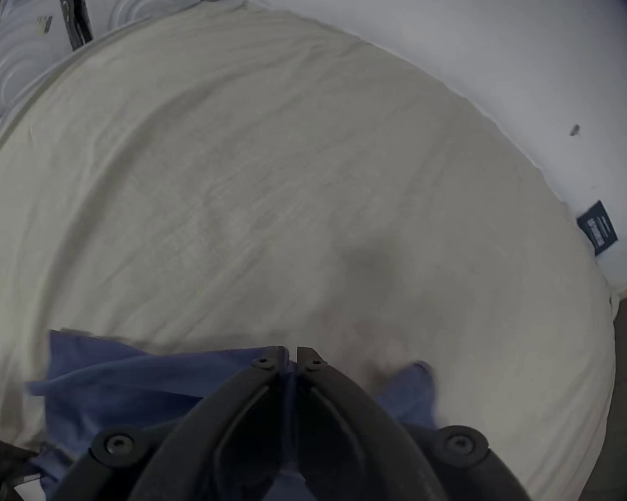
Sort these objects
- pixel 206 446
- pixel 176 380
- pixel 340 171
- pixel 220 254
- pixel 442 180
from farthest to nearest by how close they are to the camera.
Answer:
pixel 442 180 > pixel 340 171 > pixel 220 254 > pixel 176 380 > pixel 206 446

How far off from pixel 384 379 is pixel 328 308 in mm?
67

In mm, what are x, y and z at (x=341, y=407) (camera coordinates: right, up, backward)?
(10, -49, -63)

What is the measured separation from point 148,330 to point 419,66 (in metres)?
0.806

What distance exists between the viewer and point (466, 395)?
15.3 cm

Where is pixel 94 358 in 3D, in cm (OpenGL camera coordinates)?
(-15.2, -7.9, -10.6)

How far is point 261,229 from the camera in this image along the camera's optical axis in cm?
17.6

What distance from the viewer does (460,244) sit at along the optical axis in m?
0.215

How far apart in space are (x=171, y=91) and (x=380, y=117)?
0.285 metres

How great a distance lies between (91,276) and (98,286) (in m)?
0.013

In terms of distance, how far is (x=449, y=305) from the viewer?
0.183 metres

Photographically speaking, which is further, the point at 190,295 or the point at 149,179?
the point at 149,179

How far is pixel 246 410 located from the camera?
0.061m

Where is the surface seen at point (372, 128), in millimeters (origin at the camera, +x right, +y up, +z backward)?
(76, 150, -264)

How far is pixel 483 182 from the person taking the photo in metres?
0.280

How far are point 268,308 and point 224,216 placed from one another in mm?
79

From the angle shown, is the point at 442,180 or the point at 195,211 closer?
the point at 195,211

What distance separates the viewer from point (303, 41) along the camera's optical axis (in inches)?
15.20

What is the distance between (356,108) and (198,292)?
0.289 meters

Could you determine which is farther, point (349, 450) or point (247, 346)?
point (247, 346)

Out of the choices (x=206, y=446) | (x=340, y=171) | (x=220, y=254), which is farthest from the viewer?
(x=340, y=171)

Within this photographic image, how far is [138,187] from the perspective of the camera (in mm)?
167

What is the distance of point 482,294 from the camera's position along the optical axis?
0.645 ft
